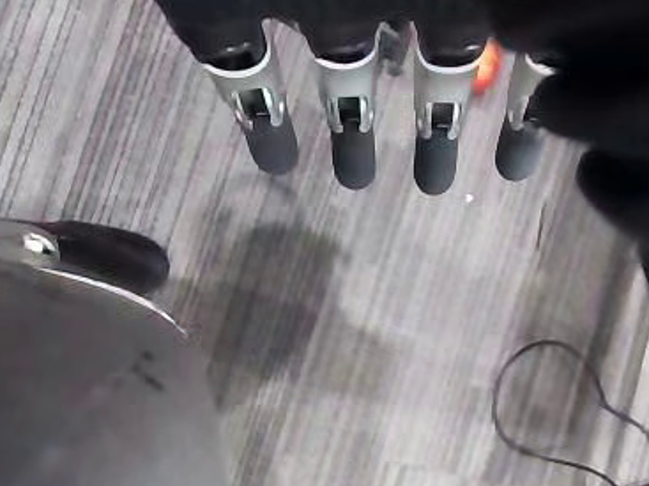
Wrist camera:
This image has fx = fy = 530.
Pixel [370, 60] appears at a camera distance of 14.2 cm.
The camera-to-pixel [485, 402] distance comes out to 66.9 cm.
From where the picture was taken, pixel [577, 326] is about 69.8 cm away.
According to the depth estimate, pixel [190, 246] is 61.2 cm from the camera.
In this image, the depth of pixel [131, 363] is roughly 18.8 cm.
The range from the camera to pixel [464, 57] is 13.4 cm.
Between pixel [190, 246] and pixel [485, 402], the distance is 40.9 cm.
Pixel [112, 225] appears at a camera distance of 59.9 cm.
